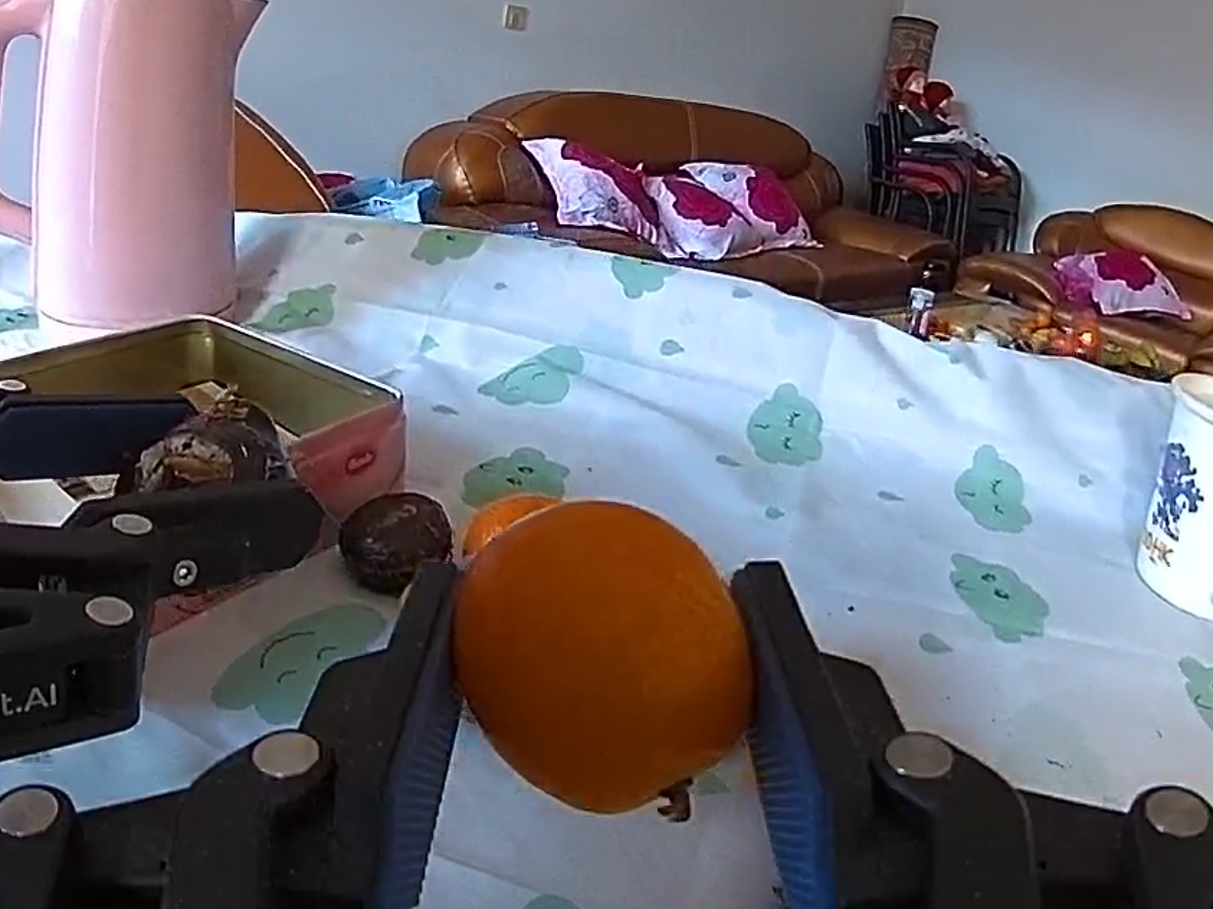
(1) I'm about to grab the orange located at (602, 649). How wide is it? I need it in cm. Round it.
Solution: 3 centimetres
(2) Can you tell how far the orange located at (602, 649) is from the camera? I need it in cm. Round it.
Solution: 9 centimetres
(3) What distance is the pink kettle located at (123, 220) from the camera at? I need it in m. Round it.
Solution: 0.46 metres
